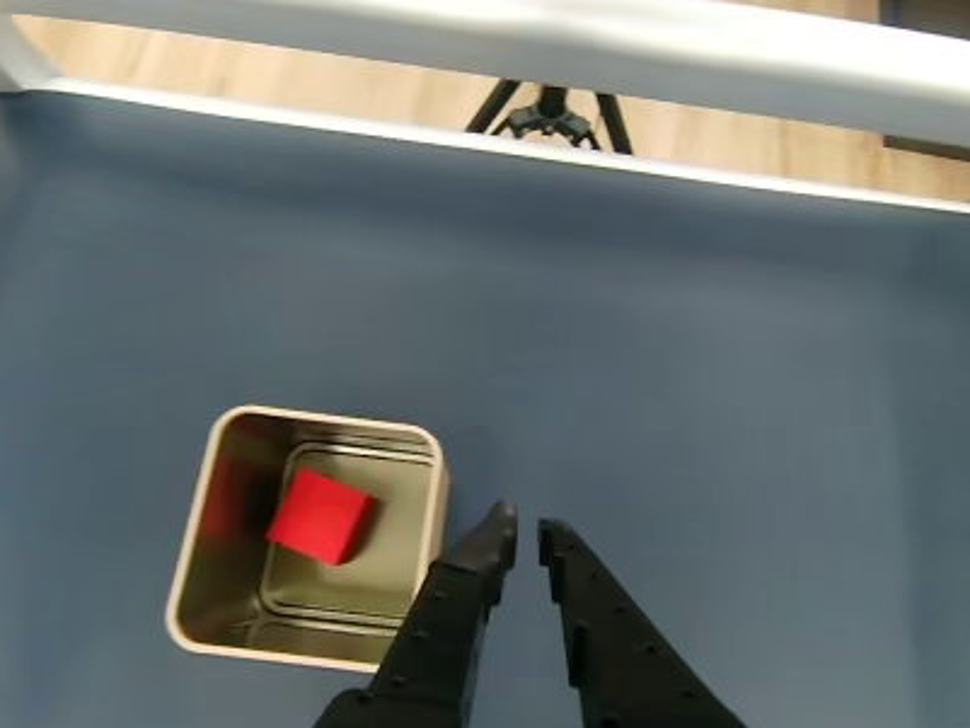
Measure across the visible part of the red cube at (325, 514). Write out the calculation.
True span ~ 3.4 cm
Endpoints: (307, 556), (340, 483)
Span in the image = sqrt((340 - 307)**2 + (556 - 483)**2) = 80 px
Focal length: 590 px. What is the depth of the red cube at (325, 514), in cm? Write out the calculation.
Distance = focal length * true span / span in the image = 590 * 3.4 / 80 = 25.1 cm
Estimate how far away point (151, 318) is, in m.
0.316
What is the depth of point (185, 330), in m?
0.315
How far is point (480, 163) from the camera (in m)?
0.355
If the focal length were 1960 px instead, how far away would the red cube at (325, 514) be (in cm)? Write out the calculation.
Distance = focal length * true span / span in the image = 1960 * 3.4 / 80 = 83.3 cm
